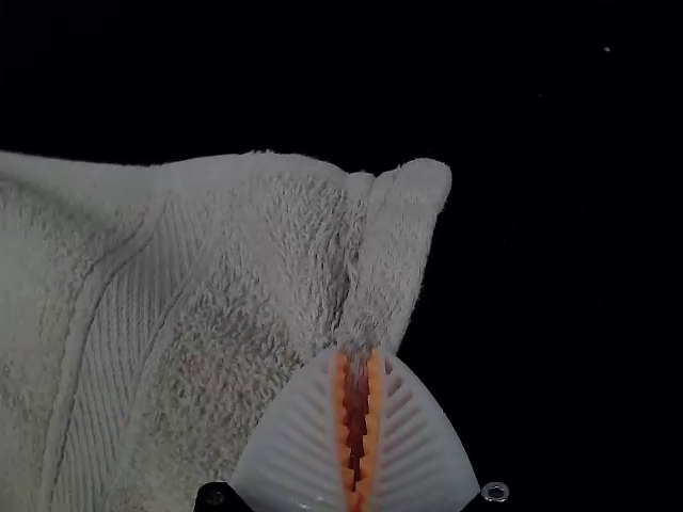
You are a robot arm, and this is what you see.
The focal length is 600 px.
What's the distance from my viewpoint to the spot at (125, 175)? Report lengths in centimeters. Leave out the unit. 15.8
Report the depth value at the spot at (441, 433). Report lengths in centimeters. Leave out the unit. 10.6
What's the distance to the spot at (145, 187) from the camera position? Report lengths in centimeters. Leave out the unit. 15.7
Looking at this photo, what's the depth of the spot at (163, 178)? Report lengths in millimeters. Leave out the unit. 157
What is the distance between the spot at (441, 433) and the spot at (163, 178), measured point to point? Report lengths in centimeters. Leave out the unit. 10.3
